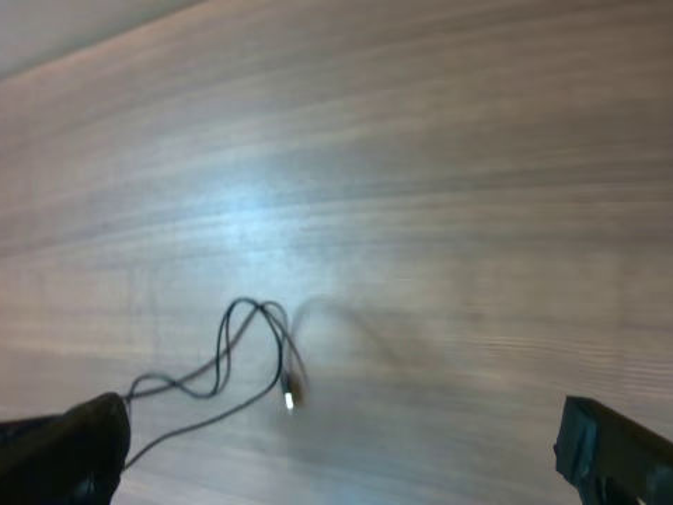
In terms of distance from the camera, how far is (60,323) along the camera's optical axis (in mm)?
572

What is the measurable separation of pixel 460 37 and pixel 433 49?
0.023m

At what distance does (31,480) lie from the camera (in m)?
0.068

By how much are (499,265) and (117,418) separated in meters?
0.301

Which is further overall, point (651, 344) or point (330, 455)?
point (330, 455)

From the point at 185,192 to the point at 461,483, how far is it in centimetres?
37.9

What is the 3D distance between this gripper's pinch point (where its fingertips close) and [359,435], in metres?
0.317

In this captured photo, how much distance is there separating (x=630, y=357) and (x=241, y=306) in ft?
1.072

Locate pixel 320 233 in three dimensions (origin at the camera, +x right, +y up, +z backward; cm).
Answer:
(-1.4, 1.7, -41.1)

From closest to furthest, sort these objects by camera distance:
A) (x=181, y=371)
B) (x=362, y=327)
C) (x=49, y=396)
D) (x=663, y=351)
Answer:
(x=663, y=351), (x=362, y=327), (x=181, y=371), (x=49, y=396)

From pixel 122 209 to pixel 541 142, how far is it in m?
0.446

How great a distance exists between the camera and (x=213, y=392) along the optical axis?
0.459 m

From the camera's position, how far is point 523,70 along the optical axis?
33.8 cm

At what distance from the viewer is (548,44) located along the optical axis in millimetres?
330

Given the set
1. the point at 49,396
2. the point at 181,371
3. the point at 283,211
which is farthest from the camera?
the point at 49,396

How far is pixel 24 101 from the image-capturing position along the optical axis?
62.5cm

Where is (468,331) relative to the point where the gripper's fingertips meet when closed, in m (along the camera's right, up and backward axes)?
(0.100, -0.027, -0.254)

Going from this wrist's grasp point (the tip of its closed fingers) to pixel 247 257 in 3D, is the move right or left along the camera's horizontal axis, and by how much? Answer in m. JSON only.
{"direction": "left", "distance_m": 0.089}

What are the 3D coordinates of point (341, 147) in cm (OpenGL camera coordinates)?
(0.5, 9.3, -40.5)

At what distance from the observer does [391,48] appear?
0.387m

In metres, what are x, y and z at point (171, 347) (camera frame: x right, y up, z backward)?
(-0.174, -0.100, -0.486)

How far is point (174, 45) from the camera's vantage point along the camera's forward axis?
50.2 centimetres

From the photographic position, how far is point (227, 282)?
1.497ft

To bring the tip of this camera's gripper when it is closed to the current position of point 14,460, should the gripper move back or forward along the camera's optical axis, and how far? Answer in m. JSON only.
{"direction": "back", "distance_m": 0.029}

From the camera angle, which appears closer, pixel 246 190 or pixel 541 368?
pixel 541 368

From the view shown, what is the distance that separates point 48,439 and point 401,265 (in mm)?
319

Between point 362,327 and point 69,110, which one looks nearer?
point 362,327
